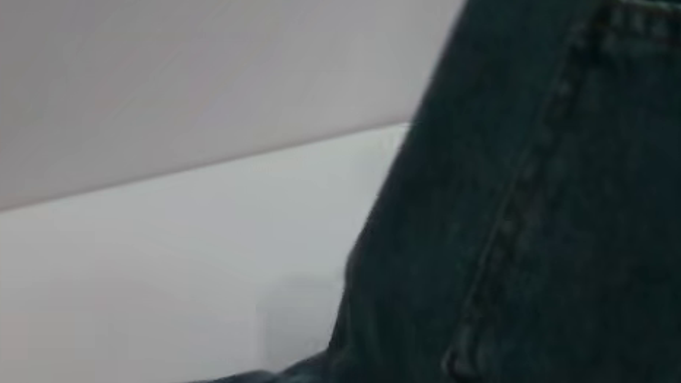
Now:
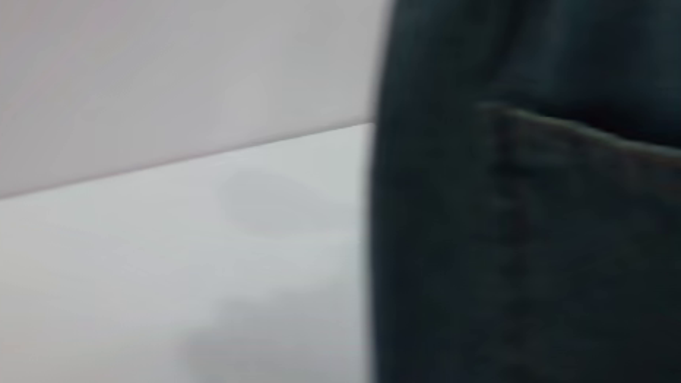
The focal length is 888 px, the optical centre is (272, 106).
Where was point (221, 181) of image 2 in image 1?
[331, 166]
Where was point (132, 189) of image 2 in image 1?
[244, 172]
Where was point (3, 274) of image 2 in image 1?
[131, 257]
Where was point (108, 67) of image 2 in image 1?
[224, 52]
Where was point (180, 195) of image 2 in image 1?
[292, 179]
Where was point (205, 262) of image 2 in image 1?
[323, 248]
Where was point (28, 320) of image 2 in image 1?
[160, 305]
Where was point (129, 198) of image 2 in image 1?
[242, 181]
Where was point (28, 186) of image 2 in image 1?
[146, 169]
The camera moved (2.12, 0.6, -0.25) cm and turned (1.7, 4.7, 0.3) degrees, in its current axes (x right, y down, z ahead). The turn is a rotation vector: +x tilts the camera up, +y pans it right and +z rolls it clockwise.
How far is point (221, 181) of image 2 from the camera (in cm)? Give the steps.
Match in image 1: (331, 166)
Lens distortion: small
Corrected for the turn = (331, 166) rotated by (-1.7, -4.7, -0.3) degrees = (259, 192)
Parallax in x = 259 - 221 = 38 px
Pixels from centre = 259 - 272 = -13 px
Depth = (focal length × move right - pixels from centre × move ahead) / parallax = (888 × 2.12 - (-13) × (-0.25)) / 38 = (1882.56 - 3.25) / 38 = 1879.31 / 38 = 49.5 cm
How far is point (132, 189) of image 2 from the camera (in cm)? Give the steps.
Match in image 1: (244, 172)
Lens distortion: small
Corrected for the turn = (244, 172) rotated by (-1.7, -4.7, -0.3) degrees = (171, 199)
Parallax in x = 171 - 132 = 39 px
Pixels from centre = 171 - 272 = -101 px
Depth = (focal length × move right - pixels from centre × move ahead) / parallax = (888 × 2.12 - (-101) × (-0.25)) / 39 = (1882.56 - 25.25) / 39 = 1857.31 / 39 = 47.6 cm
